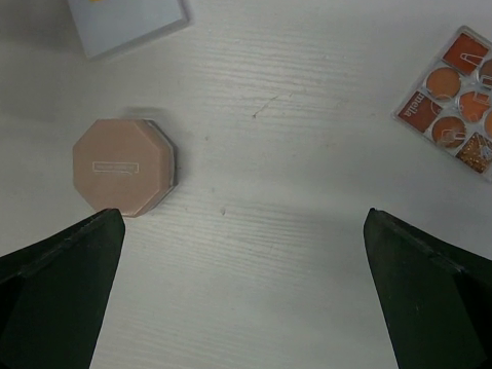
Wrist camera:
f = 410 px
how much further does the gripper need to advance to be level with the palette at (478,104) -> 9.7 centimeters
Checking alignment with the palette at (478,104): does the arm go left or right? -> right
